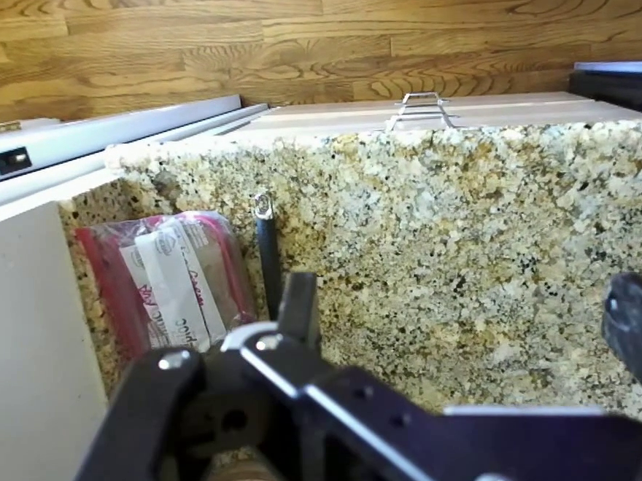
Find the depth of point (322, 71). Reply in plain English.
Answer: The camera depth at point (322, 71) is 145.4 cm.
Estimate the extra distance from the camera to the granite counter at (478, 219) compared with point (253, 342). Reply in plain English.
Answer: In this image, the granite counter at (478, 219) is behind point (253, 342) by roughly 48.7 cm.
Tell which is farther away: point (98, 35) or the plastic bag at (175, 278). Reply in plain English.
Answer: Out of point (98, 35) and the plastic bag at (175, 278), the one further from the camera is point (98, 35).
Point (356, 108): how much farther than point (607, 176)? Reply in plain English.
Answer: Depth-wise, point (356, 108) exceeds point (607, 176) by 62.6 cm.
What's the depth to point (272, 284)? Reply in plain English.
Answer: Along the camera's viewing axis, point (272, 284) is 65.7 cm out.
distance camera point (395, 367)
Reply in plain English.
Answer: The camera is separated from point (395, 367) by 68.7 cm.
